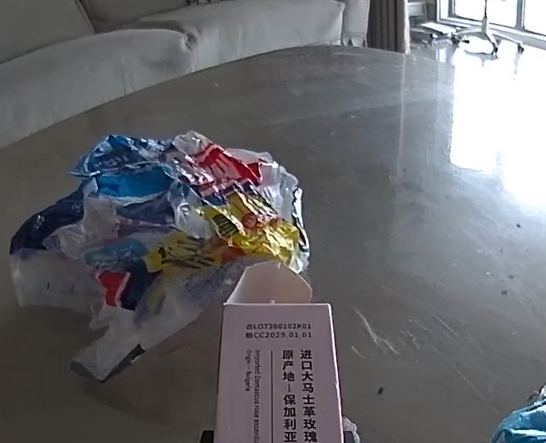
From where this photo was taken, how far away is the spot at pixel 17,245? 0.249 m.
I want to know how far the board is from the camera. The camera can't see the board from here.
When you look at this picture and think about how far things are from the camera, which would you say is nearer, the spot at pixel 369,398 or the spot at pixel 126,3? The spot at pixel 369,398.
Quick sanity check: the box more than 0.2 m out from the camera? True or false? False.
